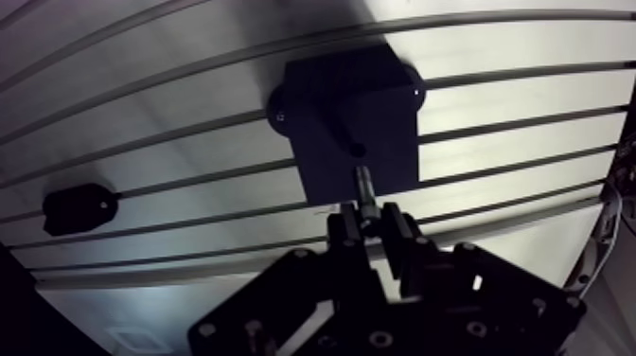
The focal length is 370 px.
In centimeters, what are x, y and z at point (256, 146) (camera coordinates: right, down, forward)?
(-3.9, -2.9, 29.2)

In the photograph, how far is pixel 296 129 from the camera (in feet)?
0.656

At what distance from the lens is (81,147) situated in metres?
0.287

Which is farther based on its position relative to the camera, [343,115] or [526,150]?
[526,150]

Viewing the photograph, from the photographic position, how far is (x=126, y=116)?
0.885ft

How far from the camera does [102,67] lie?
23.9 centimetres

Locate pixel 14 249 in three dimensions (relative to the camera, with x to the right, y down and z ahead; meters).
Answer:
(-0.416, 0.097, 0.393)

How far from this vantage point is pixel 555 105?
263 mm

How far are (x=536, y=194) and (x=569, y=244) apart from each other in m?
0.124

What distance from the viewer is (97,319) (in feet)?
1.548

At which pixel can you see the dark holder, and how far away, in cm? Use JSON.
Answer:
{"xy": [79, 207], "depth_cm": 31.4}

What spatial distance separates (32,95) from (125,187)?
0.422 ft

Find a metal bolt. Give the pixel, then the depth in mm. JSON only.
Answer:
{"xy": [362, 183], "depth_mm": 192}

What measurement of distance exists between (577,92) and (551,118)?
3.8 cm

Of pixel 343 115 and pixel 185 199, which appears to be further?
pixel 185 199

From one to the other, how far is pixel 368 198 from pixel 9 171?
37.5 cm

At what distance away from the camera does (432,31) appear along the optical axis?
229mm

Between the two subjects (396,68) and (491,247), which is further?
(491,247)

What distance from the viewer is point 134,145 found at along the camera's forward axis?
0.294m
